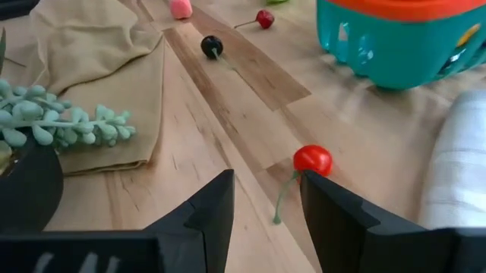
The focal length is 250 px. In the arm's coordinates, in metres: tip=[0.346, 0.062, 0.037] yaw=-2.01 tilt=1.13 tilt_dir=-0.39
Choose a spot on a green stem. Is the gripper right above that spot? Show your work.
Green stem: pixel (277, 220)
Spot straight below the gripper: (274, 226)
Gap right in the image ~ 0.003 m
Gap up in the image ~ 0.004 m
Image right, in the arm's axes = (cos(yaw), sin(yaw)) = (cos(-2.01), sin(-2.01)) = (-0.425, -0.905)
Image up, in the arm's axes = (-sin(yaw), cos(yaw)) = (0.905, -0.425)
Move = gap right * image right + gap up * image up = 0.003 * (-0.425, -0.905) + 0.004 * (0.905, -0.425) = (0.002, -0.004) m
Target = tip + move = (0.346, 0.062) + (0.002, -0.004) = (0.348, 0.058) m
Length of the move = sqrt(0.002**2 + (-0.004)**2) = 0.004 m
Lined up (within 0.02 m)? 0.004 < 0.02, so yes
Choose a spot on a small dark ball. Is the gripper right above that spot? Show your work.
Small dark ball: pixel (211, 44)
Spot straight below the gripper: (274, 226)
Gap right in the image ~ -0.053 m
Gap up in the image ~ 0.194 m
Image right, in the arm's axes = (cos(yaw), sin(yaw)) = (cos(-2.01), sin(-2.01)) = (-0.425, -0.905)
Image up, in the arm's axes = (-sin(yaw), cos(yaw)) = (0.905, -0.425)
Move = gap right * image right + gap up * image up = -0.053 * (-0.425, -0.905) + 0.194 * (0.905, -0.425) = (0.198, -0.034) m
Target = tip + move = (0.346, 0.062) + (0.198, -0.034) = (0.544, 0.028) m
Length of the move = sqrt(0.198**2 + (-0.034)**2) = 0.201 m
Lined up (within 0.02 m)? 0.201 >= 0.02, so no
